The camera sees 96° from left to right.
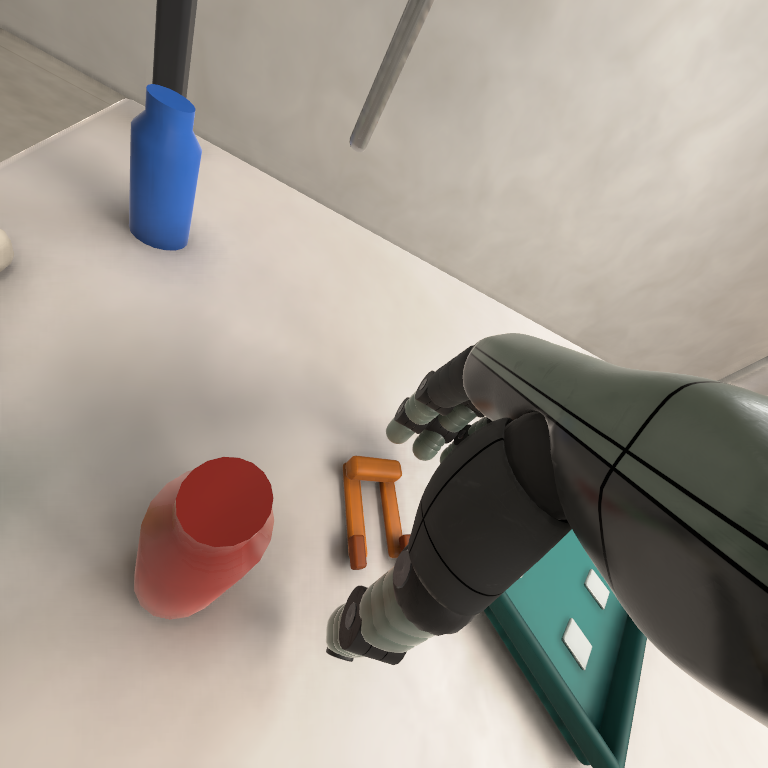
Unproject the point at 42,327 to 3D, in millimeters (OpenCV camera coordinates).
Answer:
(-191, -32, 191)

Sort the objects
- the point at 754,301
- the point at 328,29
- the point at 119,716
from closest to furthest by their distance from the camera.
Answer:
the point at 119,716 < the point at 328,29 < the point at 754,301

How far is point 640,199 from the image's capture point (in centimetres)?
234.2

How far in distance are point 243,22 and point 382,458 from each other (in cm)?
238.5

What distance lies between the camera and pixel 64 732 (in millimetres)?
120

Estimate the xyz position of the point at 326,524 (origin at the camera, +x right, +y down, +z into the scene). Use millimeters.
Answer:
(-35, 86, 210)

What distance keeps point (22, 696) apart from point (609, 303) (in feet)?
12.076

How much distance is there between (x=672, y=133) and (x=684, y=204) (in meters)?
0.545

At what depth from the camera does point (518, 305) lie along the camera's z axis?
3.010 m

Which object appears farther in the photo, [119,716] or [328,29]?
[328,29]

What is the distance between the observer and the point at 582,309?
3.062m

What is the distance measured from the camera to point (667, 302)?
302.5 centimetres

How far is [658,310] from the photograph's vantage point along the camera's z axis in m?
3.092

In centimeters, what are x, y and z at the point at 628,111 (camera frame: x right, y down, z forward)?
(140.4, -156.5, 196.5)

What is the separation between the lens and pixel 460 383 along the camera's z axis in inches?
6.47

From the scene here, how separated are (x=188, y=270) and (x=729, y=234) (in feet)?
12.157

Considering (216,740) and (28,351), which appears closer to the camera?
(216,740)

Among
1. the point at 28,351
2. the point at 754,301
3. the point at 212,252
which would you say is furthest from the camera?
the point at 754,301

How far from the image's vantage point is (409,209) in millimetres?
2355

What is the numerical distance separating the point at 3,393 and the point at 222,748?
7.36 inches

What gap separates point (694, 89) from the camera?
1.896 m

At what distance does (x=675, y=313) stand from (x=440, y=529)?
4080 millimetres
